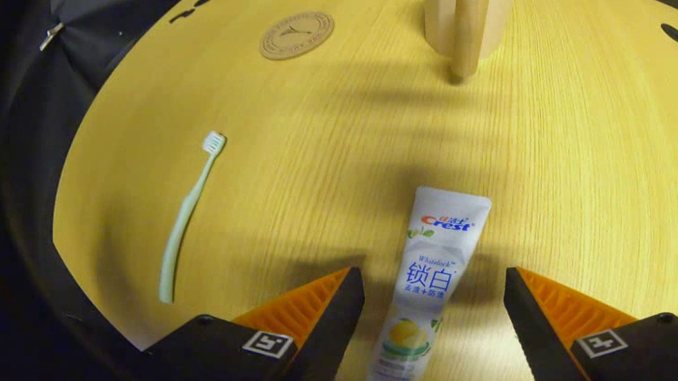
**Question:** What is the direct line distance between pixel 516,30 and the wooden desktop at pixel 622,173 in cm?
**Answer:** 20.1 cm

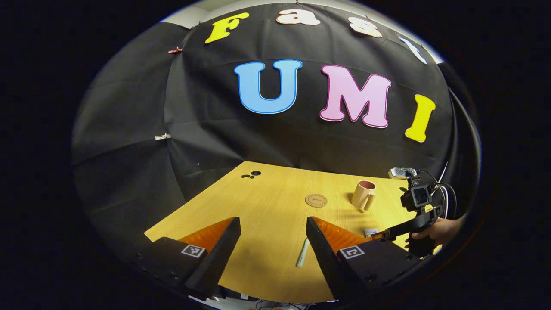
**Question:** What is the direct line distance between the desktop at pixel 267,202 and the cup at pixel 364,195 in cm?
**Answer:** 36.8 cm

